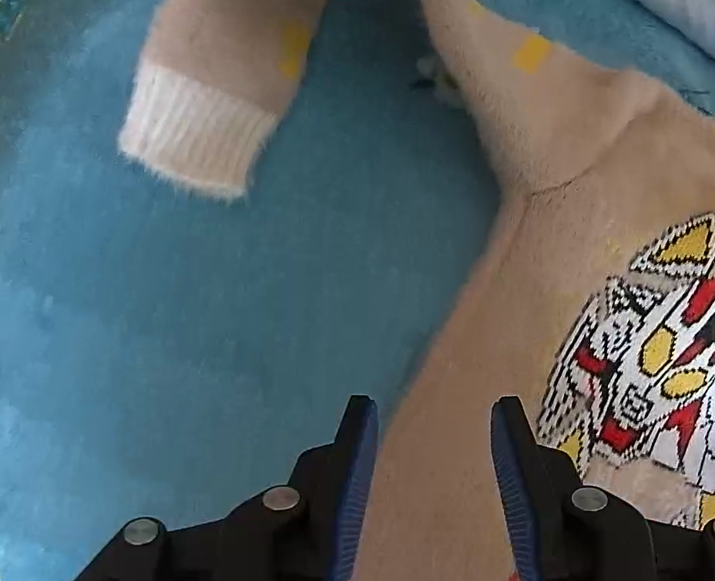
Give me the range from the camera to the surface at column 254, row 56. 0.220 metres
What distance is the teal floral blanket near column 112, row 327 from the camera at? 0.230 metres
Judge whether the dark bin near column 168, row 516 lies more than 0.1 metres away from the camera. Not in the image
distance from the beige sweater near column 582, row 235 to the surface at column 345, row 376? 0.144 metres
